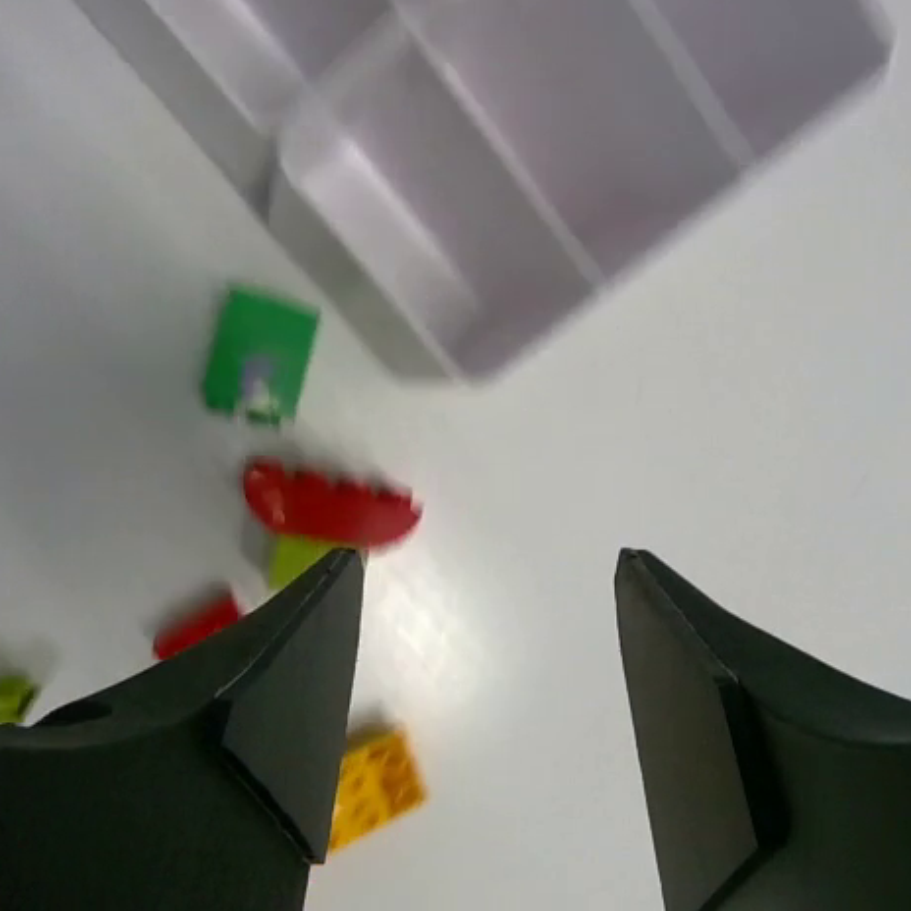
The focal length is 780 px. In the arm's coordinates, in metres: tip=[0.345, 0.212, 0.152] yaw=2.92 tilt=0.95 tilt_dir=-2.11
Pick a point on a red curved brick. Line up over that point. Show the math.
Red curved brick: at (334, 501)
Spot straight below the gripper: (342, 521)
Gap right in the picture ≈ -0.003 m
Gap up in the picture ≈ 0.007 m
Picture right, in the arm's axes = (cos(yaw), sin(yaw)) = (cos(2.92), sin(2.92)) = (-0.976, 0.220)
Picture up, in the arm's axes = (-sin(yaw), cos(yaw)) = (-0.220, -0.976)
Move = gap right × picture right + gap up × picture up = -0.003 × (-0.976, 0.220) + 0.007 × (-0.220, -0.976) = (0.001, -0.007) m
Goal = tip + move = (0.345, 0.212) + (0.001, -0.007) = (0.346, 0.205) m
Length of the move = √(0.001² + (-0.007)²) = 0.007 m
Lined up to begin with (within 0.02 m)? 0.007 < 0.02, so yes
